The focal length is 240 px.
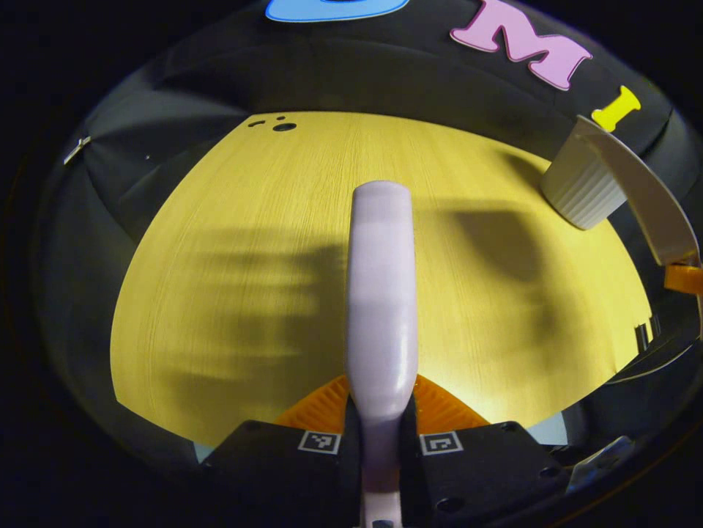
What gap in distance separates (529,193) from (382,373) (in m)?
0.487

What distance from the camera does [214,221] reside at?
0.263 m

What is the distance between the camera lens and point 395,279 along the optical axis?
0.380 ft

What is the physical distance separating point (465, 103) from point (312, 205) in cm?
51.0

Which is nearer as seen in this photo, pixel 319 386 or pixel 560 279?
pixel 319 386

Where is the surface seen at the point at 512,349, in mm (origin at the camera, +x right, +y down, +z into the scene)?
(171, 106, 194)

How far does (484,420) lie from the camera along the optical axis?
0.070 m

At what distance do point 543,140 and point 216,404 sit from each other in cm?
92.7

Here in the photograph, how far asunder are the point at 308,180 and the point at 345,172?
0.187 ft

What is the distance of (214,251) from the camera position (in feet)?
0.782

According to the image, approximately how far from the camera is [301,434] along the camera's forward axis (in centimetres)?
6.7

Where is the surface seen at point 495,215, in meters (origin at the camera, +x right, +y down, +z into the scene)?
(0.218, -0.088, 0.303)

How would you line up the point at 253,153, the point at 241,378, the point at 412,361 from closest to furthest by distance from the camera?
the point at 412,361 < the point at 241,378 < the point at 253,153

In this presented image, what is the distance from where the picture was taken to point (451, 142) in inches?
16.88

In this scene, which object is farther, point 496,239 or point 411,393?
point 496,239

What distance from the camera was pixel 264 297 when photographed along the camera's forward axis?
214 millimetres

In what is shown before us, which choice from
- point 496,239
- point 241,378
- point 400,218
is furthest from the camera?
point 496,239

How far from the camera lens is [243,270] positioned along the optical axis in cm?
22.8

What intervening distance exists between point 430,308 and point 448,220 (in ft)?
0.475

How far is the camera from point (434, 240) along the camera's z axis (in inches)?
10.49

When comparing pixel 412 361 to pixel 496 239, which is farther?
pixel 496 239

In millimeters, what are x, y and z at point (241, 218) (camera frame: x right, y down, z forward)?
(-139, -64, 266)

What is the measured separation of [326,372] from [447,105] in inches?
26.18
